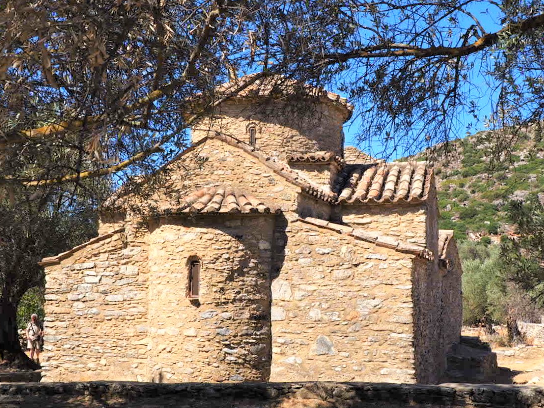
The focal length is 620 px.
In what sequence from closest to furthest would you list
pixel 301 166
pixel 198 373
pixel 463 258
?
pixel 198 373
pixel 301 166
pixel 463 258

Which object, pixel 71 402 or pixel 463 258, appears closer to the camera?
pixel 71 402

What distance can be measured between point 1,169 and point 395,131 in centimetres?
368

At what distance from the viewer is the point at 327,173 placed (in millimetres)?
12504

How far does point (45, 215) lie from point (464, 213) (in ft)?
107

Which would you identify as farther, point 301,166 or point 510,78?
point 301,166

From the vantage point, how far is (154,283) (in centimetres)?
1057

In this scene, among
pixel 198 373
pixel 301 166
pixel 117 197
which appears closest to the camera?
pixel 117 197

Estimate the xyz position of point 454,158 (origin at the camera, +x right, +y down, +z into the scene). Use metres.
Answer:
(1.88, -0.46, 6.35)

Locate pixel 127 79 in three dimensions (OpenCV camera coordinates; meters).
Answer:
(-1.06, -0.92, 4.59)

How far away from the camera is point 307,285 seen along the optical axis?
10.2m

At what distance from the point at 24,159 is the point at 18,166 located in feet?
0.54

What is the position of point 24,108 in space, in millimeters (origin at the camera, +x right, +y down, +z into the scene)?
(-1764, -684, 4452)

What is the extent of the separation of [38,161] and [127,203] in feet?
10.9

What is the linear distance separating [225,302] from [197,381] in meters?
1.32

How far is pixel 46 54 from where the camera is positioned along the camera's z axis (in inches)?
131

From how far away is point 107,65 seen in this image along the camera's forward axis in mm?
4472

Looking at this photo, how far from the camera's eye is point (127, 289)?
36.5 ft

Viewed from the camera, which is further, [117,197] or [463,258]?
[463,258]

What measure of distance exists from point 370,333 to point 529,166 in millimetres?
4307

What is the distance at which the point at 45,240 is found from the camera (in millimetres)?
12828

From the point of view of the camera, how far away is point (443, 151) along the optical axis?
6362mm

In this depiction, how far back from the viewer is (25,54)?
3.76 meters
